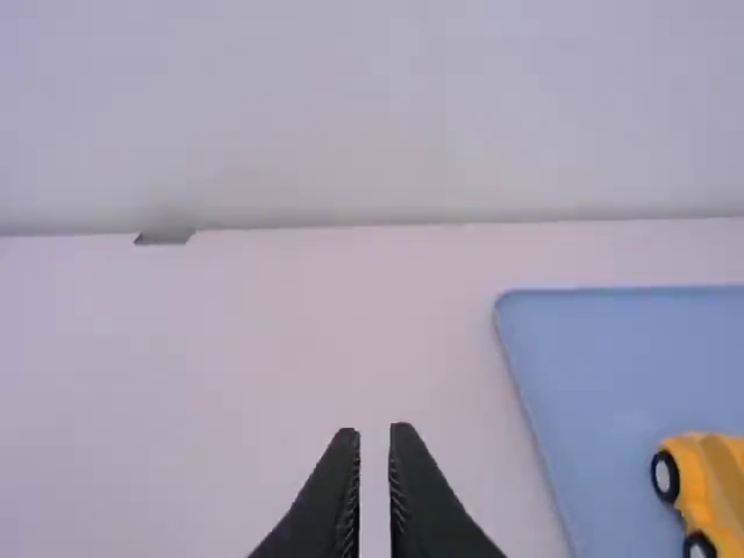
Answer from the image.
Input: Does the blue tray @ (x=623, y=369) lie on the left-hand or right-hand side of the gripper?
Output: Right
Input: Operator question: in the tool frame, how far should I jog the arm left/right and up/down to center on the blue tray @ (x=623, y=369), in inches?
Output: 7.7 inches right, 5.6 inches down
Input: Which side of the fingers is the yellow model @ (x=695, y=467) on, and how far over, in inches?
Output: 7.0 inches right
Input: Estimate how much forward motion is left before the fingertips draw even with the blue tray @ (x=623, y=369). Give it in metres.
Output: 0.223 metres
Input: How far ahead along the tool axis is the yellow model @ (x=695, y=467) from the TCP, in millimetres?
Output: 111 millimetres
